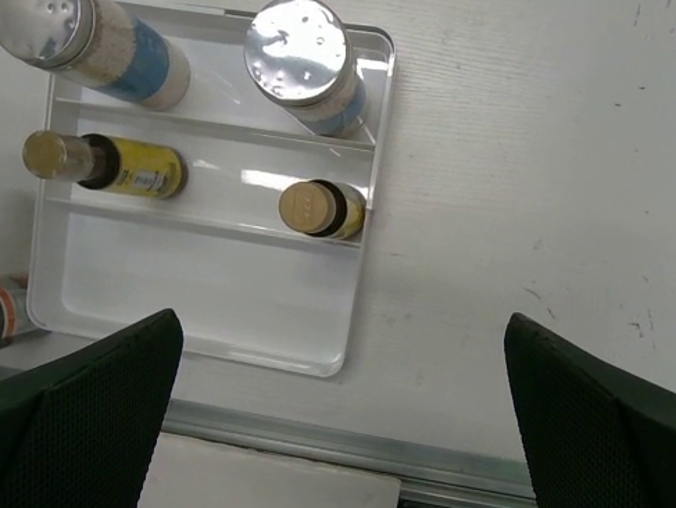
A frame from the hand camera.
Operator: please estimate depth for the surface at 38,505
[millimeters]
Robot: 87 millimeters
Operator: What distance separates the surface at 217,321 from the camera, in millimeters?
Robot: 470 millimeters
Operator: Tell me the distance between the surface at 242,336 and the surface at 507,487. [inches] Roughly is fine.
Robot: 10 inches
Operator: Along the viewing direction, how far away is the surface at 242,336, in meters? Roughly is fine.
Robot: 0.47 meters
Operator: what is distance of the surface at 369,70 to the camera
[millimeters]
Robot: 435 millimeters
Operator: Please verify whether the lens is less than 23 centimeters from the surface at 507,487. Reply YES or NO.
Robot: NO
